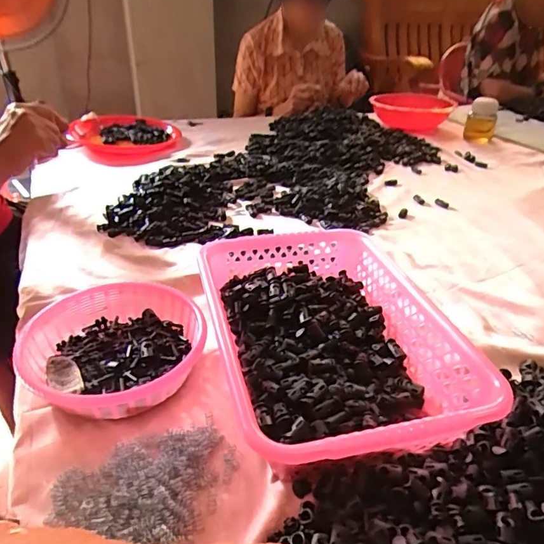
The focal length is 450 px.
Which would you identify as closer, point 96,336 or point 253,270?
point 96,336

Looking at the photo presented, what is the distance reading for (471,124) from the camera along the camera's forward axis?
1230mm

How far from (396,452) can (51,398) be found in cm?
28.6

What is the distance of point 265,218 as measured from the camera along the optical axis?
77.0cm

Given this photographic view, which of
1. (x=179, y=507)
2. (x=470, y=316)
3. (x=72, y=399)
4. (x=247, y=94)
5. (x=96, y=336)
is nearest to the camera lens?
(x=179, y=507)

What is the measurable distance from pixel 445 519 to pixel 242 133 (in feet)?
3.390

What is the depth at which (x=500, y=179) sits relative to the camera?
0.974 metres

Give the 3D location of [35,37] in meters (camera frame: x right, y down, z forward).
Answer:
(-0.727, -0.722, 1.383)

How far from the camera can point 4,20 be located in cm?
136.8

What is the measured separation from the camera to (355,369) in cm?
43.5

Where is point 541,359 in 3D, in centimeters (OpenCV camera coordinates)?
(29.1, 9.5, 48.0)

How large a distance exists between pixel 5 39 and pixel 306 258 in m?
1.483

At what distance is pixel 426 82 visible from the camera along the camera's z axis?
246.8cm

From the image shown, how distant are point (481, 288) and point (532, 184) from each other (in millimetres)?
472

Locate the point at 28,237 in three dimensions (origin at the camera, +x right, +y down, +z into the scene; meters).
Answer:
(-0.362, -0.051, 0.666)

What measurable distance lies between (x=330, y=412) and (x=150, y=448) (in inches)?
6.01

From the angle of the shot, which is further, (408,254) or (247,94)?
(247,94)

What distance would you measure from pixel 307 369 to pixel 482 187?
716 millimetres

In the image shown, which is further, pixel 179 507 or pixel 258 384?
pixel 258 384

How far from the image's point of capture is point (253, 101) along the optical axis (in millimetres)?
1538

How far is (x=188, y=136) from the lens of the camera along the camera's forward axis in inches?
44.25

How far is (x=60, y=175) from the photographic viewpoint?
3.118ft

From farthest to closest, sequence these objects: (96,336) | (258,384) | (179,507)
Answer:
(96,336) → (258,384) → (179,507)
